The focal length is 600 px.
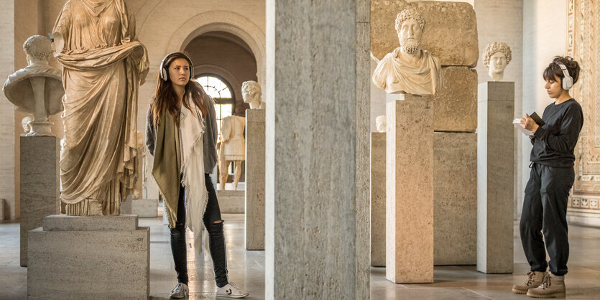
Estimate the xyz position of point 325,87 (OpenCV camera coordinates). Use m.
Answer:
(0.10, -0.25, 2.36)

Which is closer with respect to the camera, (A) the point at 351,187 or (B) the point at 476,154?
(A) the point at 351,187

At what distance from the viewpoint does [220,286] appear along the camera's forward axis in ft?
15.6

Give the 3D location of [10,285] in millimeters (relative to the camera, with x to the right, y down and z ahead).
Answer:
(-2541, 1188, 5262)

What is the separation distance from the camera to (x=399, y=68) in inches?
239

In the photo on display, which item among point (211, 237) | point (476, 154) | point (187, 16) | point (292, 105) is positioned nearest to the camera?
point (292, 105)

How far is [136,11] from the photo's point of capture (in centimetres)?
1820

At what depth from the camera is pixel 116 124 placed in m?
4.73

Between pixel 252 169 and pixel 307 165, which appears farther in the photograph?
pixel 252 169

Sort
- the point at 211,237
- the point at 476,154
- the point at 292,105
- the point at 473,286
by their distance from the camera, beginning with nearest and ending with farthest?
1. the point at 292,105
2. the point at 211,237
3. the point at 473,286
4. the point at 476,154

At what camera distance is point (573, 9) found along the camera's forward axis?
42.5 feet

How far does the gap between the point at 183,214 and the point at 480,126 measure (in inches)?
134

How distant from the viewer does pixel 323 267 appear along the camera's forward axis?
2.36 m

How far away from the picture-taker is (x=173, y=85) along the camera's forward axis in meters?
4.67

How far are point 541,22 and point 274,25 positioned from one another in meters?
13.1

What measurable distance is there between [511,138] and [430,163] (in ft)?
3.85

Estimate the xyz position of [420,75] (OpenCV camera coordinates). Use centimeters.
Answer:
(121, -74, 599)

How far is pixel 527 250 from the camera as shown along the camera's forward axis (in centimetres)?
519

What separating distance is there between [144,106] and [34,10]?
13.3 ft

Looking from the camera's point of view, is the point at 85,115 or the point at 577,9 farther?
the point at 577,9

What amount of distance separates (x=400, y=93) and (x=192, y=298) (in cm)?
282

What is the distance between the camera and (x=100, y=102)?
4.73 m

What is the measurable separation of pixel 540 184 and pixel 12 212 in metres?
11.4
